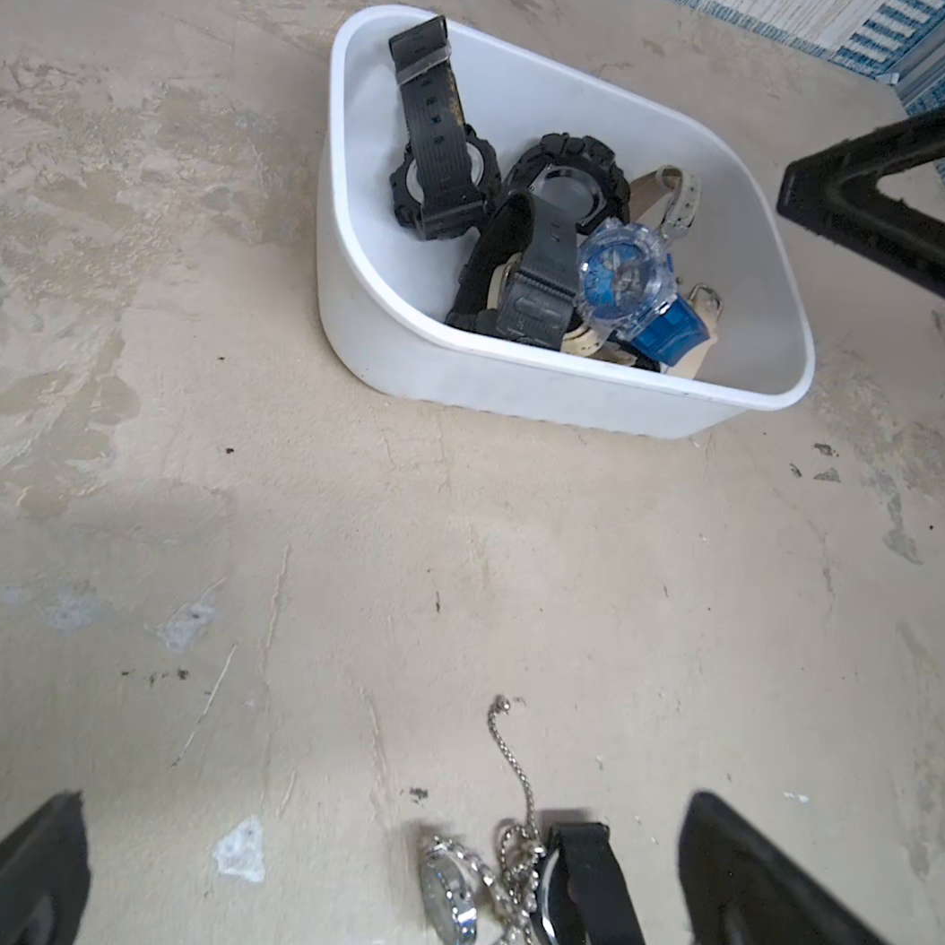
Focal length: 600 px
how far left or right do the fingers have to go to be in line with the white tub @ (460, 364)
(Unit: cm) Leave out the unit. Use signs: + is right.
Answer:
+2.7
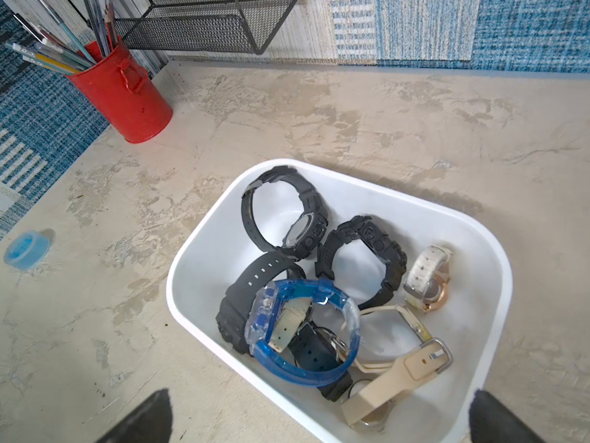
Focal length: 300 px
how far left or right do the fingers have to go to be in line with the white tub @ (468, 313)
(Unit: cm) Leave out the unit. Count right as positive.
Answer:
+11.5
